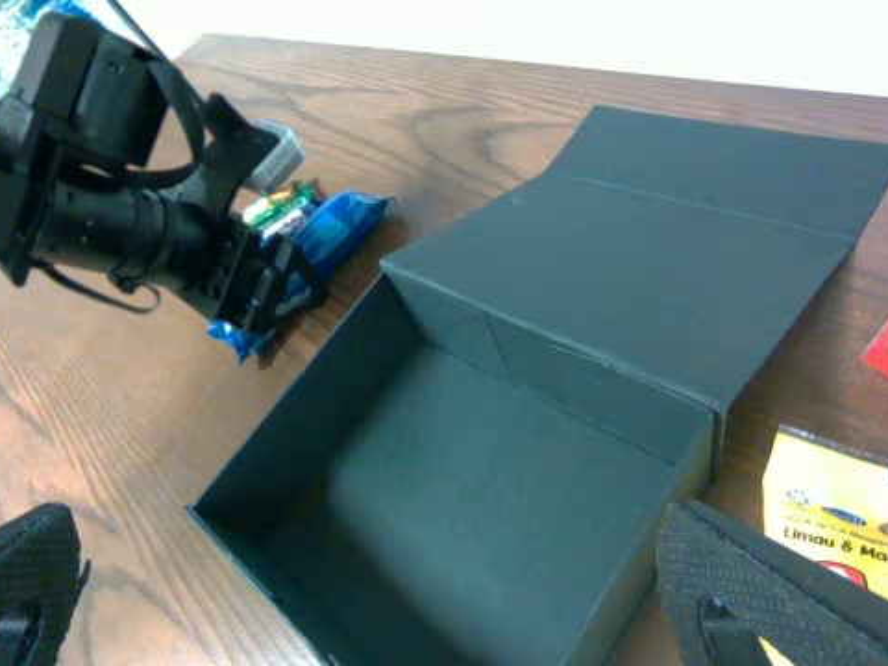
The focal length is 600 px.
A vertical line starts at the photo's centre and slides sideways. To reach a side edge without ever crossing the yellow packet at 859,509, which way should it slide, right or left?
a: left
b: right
a

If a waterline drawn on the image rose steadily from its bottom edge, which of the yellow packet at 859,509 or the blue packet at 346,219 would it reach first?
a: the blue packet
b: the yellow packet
b

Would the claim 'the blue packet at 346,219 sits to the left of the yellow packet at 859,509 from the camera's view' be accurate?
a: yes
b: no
a

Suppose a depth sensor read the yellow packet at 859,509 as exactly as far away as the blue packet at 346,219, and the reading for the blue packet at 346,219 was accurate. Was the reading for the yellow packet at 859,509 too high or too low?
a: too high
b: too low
a

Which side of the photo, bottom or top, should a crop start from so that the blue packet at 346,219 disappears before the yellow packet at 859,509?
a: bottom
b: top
b

